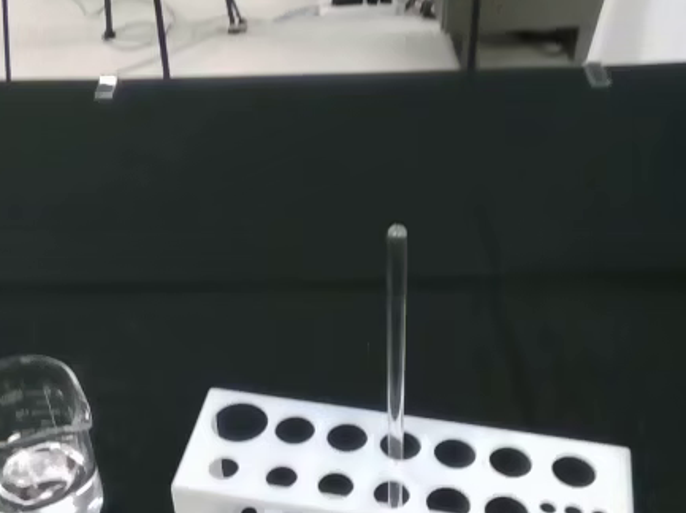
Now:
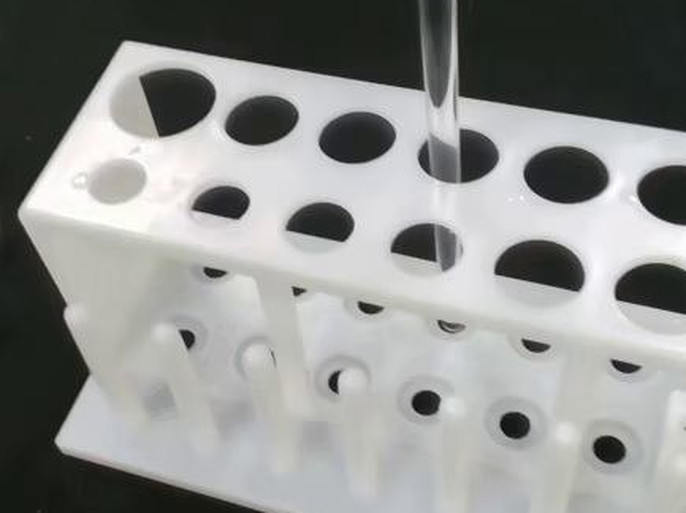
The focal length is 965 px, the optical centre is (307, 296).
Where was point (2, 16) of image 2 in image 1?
[79, 356]
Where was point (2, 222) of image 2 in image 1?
[107, 498]
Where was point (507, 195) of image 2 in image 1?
[427, 465]
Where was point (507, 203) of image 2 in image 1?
[427, 469]
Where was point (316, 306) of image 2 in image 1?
out of view
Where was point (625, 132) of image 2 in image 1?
[481, 431]
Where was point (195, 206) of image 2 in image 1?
[267, 479]
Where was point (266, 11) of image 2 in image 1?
[253, 348]
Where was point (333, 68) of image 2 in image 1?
[301, 384]
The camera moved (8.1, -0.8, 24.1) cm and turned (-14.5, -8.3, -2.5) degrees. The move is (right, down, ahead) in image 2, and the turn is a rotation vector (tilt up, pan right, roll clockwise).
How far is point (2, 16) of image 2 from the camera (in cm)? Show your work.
In image 1: (79, 356)
Lens distortion: small
Without the rotation = (79, 356) rotated by (14.5, 8.3, 2.5) degrees = (224, 104)
Parallax in x = 224 - 2 = 222 px
Pixels from centre = 224 - 307 = -83 px
Depth = (focal length × move right - pixels from centre × move ahead) / parallax = (965 × 8.1 - (-83) × 24.1) / 222 = (7816.5 - (-2000.3)) / 222 = 9816.8 / 222 = 44.2 cm
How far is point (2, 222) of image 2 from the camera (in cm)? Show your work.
In image 1: (107, 498)
Lens distortion: small
Without the rotation = (107, 498) rotated by (14.5, 8.3, 2.5) degrees = (250, 244)
Parallax in x = 250 - 2 = 248 px
Pixels from centre = 250 - 307 = -57 px
Depth = (focal length × move right - pixels from centre × move ahead) / parallax = (965 × 8.1 - (-57) × 24.1) / 248 = (7816.5 - (-1373.7)) / 248 = 9190.2 / 248 = 37.1 cm
